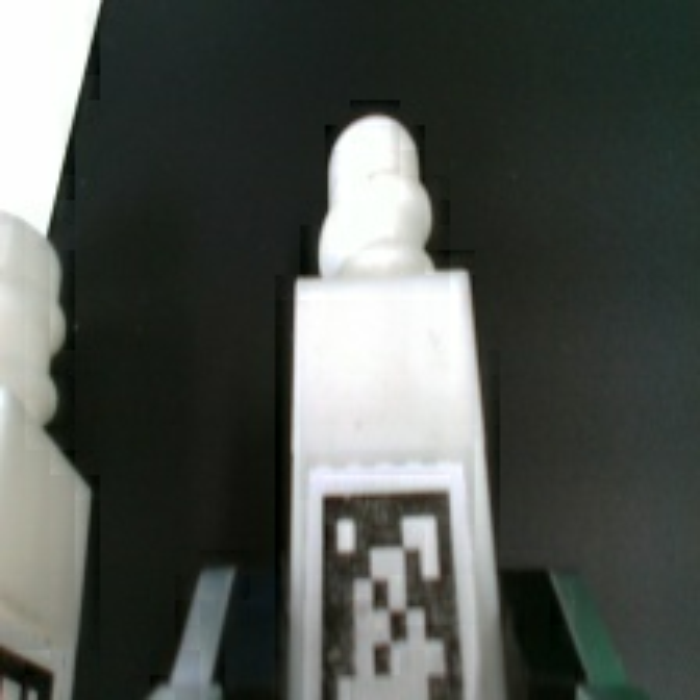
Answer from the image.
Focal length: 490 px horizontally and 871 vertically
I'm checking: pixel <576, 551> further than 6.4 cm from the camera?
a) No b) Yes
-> b
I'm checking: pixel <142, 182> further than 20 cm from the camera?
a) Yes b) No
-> b
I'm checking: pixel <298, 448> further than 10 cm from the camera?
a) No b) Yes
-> a
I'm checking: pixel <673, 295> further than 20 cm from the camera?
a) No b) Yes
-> a
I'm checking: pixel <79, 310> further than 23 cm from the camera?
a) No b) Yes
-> a
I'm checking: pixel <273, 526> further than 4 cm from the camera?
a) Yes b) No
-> a
